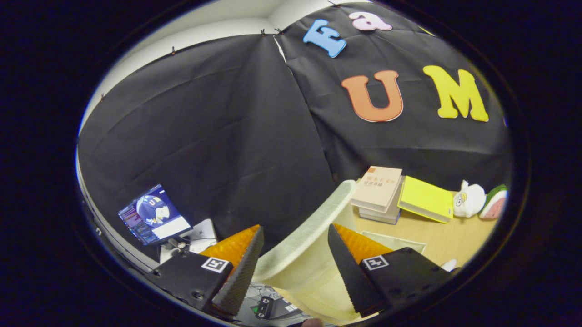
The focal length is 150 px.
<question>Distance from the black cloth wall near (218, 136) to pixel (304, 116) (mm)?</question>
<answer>They're about 511mm apart.</answer>
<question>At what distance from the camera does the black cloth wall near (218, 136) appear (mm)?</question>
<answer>I'd say 674mm.</answer>
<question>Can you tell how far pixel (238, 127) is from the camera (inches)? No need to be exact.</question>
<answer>Maybe 28in.</answer>
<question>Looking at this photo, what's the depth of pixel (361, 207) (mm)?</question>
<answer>Close to 474mm.</answer>
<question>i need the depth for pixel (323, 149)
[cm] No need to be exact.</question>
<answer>Roughly 94cm from the viewpoint.</answer>
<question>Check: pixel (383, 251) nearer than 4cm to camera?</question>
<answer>no</answer>
